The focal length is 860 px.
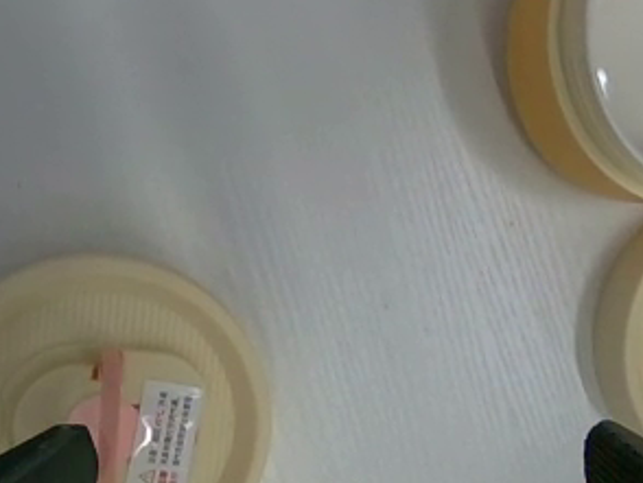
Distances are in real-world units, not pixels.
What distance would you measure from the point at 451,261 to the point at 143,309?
0.116 meters

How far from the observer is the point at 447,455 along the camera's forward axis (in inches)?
12.80

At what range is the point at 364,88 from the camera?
0.311 metres

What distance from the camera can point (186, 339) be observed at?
0.285 metres

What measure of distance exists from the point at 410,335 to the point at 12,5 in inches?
6.91

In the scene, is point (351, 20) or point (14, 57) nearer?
point (14, 57)

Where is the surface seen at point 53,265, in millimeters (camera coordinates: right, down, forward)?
(-85, 8, 273)

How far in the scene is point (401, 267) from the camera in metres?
0.317

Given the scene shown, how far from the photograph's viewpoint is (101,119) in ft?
0.943

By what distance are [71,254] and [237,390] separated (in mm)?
71

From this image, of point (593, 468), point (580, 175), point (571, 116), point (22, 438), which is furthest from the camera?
point (580, 175)

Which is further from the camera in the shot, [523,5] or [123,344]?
[523,5]

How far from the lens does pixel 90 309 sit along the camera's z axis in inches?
10.87

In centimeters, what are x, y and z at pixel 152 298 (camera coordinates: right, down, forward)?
(-5.6, 1.9, 28.1)

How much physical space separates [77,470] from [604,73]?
0.255 metres

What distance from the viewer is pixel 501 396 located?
330 mm

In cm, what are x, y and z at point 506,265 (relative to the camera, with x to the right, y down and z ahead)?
(7.1, 1.0, 32.8)

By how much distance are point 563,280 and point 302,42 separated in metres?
0.135

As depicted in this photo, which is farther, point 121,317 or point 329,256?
point 329,256

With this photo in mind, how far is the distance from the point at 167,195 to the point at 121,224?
0.018 m

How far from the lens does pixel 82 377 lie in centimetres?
27.3

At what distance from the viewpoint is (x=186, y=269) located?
0.296 meters

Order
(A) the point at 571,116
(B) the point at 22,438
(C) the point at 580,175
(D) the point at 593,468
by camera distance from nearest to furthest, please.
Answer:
(D) the point at 593,468 < (B) the point at 22,438 < (A) the point at 571,116 < (C) the point at 580,175
